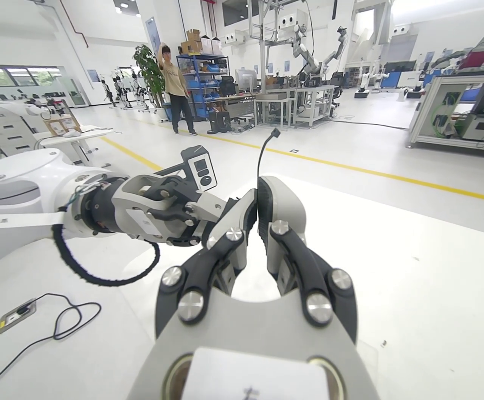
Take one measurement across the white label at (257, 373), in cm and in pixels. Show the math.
Physical size ≈ 3.5 cm
Opposite edges: (188, 373), (324, 373)
Size in the image = 324 - 188 = 136 px
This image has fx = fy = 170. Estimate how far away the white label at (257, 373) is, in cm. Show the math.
Distance from the camera = focal length · physical size / size in the image = 170 · 3.5 / 136 = 4.4 cm
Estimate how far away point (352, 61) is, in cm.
518.9
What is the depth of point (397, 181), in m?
1.81
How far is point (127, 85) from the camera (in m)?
5.54
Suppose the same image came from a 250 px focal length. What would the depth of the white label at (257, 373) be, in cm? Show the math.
Distance from the camera = focal length · physical size / size in the image = 250 · 3.5 / 136 = 6.4 cm
